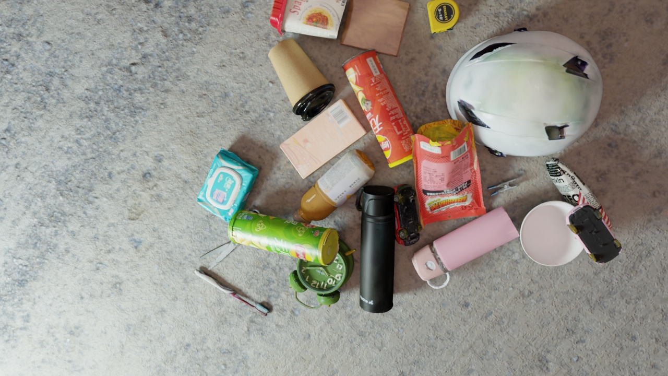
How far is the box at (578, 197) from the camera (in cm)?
86.3
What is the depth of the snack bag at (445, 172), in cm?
87.8
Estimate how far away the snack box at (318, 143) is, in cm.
95.0
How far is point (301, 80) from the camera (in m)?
0.87
